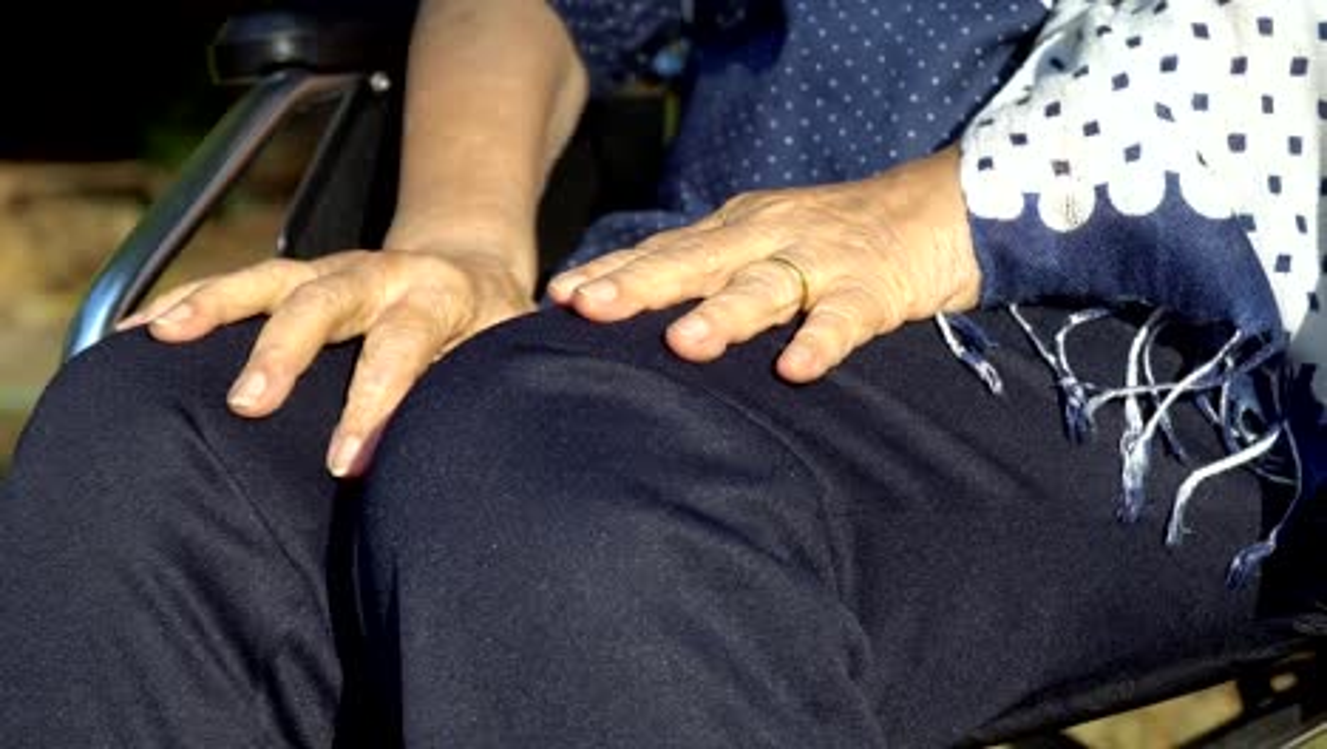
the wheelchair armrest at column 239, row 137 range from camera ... 5.2 feet.
